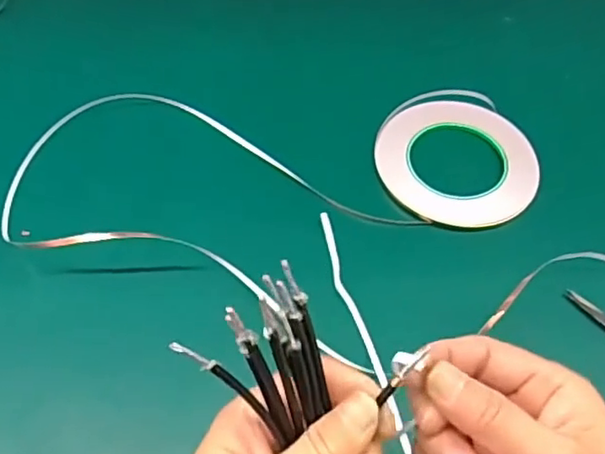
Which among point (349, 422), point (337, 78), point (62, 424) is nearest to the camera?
point (349, 422)

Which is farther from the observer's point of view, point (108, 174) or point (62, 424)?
point (108, 174)

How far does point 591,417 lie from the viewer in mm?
244

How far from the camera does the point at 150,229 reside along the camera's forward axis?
0.538 m

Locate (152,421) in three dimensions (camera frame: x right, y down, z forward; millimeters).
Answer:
(-93, 120, 382)

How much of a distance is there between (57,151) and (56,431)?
221mm

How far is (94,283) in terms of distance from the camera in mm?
420

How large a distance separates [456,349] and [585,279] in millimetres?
229

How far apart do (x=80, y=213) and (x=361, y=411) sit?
13.62 inches

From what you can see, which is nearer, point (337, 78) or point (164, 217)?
point (164, 217)

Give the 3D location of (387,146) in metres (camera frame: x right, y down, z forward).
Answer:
(0.070, -0.066, 0.502)

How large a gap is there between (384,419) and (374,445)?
11 millimetres

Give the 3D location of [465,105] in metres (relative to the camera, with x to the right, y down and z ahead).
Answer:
(0.138, -0.104, 0.523)

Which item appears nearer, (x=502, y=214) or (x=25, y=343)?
(x=25, y=343)

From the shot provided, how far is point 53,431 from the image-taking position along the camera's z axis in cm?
37.2

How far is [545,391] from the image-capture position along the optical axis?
0.253 m

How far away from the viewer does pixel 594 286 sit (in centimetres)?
44.1

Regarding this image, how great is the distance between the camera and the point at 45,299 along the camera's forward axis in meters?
0.414

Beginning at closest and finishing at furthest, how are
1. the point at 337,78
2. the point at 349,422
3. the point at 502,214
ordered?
the point at 349,422, the point at 502,214, the point at 337,78

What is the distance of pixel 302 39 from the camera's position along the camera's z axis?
737mm

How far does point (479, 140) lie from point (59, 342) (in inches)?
14.07

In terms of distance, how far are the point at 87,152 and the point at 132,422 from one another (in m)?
0.230

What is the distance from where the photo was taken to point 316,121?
0.754 m
